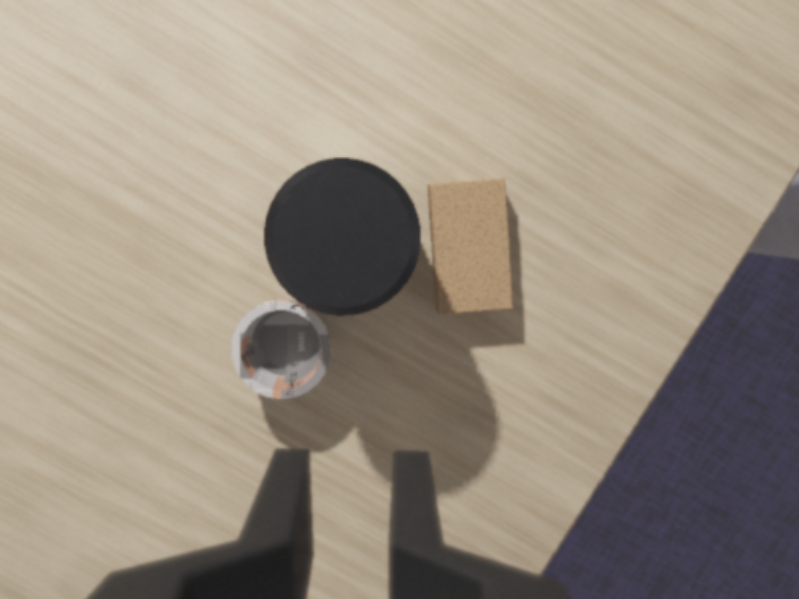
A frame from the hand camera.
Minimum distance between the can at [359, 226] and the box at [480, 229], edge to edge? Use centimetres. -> 1 cm.
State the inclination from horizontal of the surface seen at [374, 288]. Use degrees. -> 1°.
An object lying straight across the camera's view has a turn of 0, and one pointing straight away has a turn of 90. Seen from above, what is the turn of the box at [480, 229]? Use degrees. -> 86°.
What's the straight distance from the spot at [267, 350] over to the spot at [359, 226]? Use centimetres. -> 14 cm.
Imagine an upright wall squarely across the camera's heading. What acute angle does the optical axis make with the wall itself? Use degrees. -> 6°.
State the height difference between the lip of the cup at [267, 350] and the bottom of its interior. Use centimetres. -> 4 cm.
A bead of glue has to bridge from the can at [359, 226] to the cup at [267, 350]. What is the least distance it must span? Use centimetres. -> 1 cm.
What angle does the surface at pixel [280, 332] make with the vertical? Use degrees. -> 90°.
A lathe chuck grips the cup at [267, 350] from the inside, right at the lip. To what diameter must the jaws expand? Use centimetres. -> 4 cm.
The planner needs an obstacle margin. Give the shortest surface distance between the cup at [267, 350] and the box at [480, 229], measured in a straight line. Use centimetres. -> 6 cm.
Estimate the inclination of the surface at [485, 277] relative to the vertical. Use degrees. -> 90°.
